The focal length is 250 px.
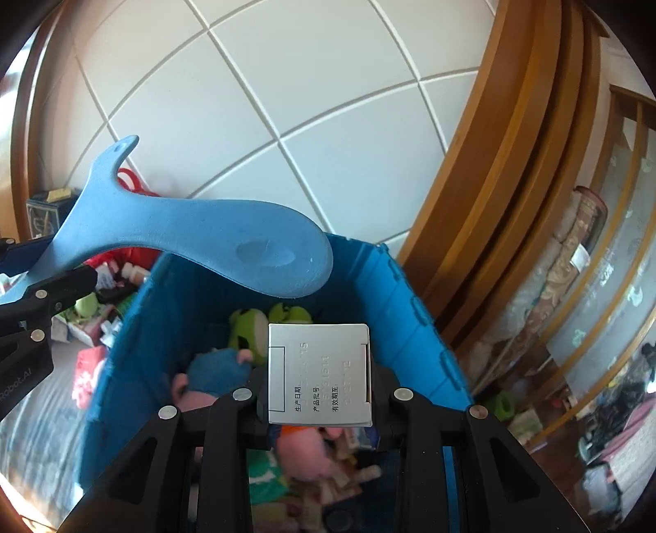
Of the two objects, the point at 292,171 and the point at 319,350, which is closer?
the point at 319,350

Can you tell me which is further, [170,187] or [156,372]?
[170,187]

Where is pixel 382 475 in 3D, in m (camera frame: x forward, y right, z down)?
(0.308, 0.092, 0.319)

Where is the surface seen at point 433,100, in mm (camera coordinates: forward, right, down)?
(442, 253, -414)

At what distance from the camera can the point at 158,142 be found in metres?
0.48

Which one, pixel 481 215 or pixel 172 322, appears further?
pixel 481 215

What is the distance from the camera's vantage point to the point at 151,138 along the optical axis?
47.3cm

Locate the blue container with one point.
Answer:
(410, 311)

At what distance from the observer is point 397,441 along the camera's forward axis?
6.8 centimetres

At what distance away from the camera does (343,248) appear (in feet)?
1.58

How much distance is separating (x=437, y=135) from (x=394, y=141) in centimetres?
11.1

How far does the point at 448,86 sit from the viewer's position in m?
0.42

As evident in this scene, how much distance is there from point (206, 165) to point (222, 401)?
0.62 m

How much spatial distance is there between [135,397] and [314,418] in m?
0.22

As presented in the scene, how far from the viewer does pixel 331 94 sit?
452 mm

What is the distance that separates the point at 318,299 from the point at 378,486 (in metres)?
0.38

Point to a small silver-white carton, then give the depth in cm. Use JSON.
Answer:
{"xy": [319, 375], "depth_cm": 8.2}

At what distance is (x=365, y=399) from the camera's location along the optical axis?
0.08 metres

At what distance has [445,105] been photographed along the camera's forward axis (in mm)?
447
